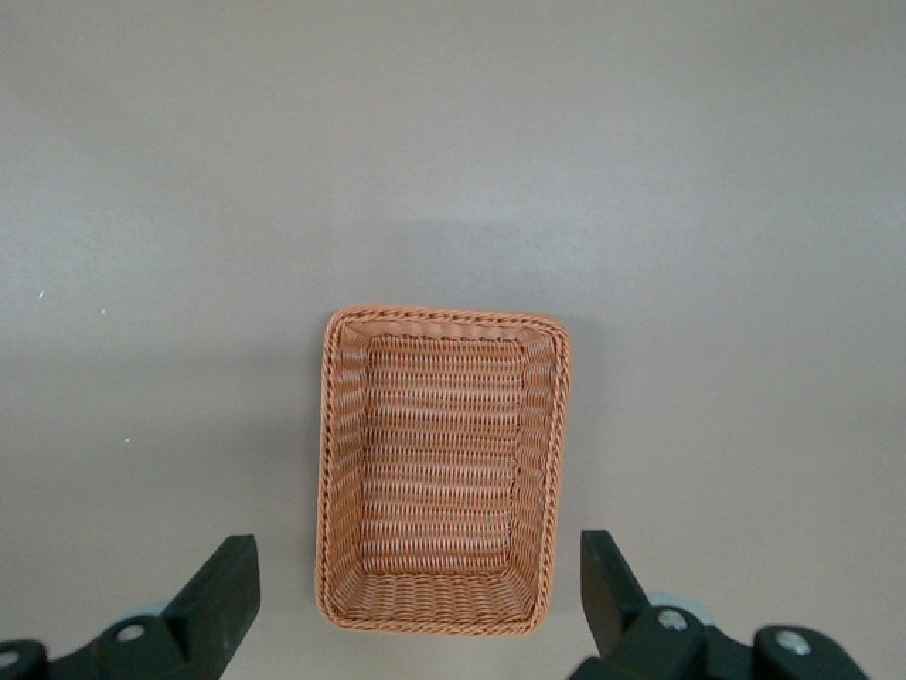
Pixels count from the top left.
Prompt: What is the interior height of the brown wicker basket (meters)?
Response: 0.058

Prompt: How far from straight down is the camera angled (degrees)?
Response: 6

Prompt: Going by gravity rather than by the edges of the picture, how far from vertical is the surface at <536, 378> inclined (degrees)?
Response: 25

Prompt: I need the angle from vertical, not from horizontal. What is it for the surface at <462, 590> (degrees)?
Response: 19

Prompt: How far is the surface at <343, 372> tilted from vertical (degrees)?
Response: 27

